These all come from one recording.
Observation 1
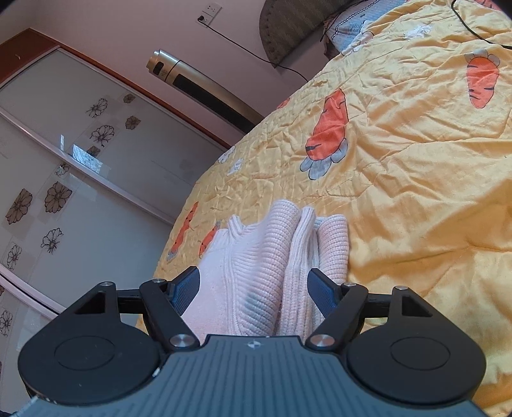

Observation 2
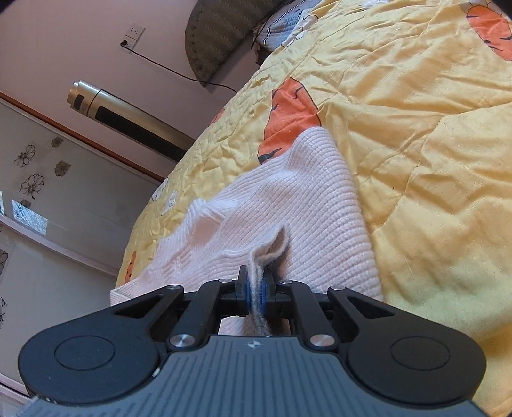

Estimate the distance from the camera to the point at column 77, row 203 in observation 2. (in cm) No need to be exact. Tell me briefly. Depth: 105 centimeters.
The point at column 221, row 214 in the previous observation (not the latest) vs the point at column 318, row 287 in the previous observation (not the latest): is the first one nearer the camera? nope
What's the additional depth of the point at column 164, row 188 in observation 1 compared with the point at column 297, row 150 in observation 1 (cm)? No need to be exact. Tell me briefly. Roughly 94 centimeters.
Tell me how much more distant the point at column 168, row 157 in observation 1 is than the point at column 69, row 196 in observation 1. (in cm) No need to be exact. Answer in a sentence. The point at column 168, row 157 in observation 1 is 46 centimeters farther back.
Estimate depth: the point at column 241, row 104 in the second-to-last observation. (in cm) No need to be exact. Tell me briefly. It's about 104 centimeters away.
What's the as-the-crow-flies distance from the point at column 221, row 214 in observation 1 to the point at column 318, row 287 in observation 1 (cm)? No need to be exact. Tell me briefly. About 47 centimeters.
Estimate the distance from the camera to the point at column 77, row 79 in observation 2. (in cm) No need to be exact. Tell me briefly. Roughly 97 centimeters from the viewpoint.
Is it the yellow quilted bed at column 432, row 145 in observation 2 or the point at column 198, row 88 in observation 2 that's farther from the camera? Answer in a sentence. I'd go with the point at column 198, row 88 in observation 2.
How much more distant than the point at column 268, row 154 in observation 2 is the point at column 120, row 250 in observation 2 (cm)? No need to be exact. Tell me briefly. By about 84 centimeters.
